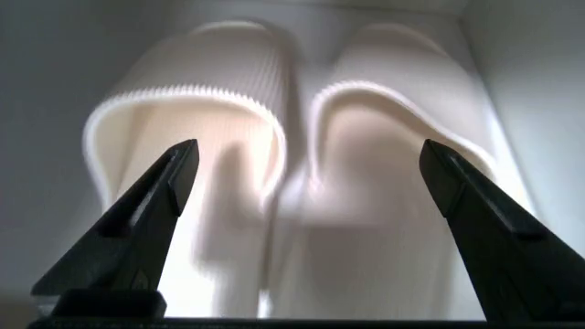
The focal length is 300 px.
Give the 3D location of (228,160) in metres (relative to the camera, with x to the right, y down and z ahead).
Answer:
(-0.031, -0.001, 0.151)

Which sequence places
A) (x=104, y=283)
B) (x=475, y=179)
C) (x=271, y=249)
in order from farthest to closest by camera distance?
(x=271, y=249), (x=475, y=179), (x=104, y=283)

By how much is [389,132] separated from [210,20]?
15.6 cm

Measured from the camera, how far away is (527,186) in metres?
0.149

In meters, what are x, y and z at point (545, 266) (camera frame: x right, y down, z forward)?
(0.059, 0.024, 0.068)

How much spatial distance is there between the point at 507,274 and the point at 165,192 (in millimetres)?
100

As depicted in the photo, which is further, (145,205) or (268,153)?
(268,153)

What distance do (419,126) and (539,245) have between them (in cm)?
9.7

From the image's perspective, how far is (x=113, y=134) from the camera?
0.473ft

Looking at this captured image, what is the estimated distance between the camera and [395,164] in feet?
0.507

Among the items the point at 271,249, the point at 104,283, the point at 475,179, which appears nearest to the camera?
the point at 104,283

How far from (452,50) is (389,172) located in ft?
0.409

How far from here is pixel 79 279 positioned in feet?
0.212

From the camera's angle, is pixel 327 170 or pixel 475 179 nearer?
pixel 475 179

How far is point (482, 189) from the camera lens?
8.9cm

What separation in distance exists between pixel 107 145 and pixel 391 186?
0.461ft

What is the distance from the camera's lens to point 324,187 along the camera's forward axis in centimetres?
14.7

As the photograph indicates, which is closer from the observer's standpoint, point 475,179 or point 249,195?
point 475,179

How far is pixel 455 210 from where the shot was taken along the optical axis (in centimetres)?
9.9

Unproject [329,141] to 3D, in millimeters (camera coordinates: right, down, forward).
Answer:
(21, -12, 157)

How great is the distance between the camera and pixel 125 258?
7.1cm

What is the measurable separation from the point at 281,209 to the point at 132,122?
88 mm

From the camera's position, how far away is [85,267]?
0.067 metres
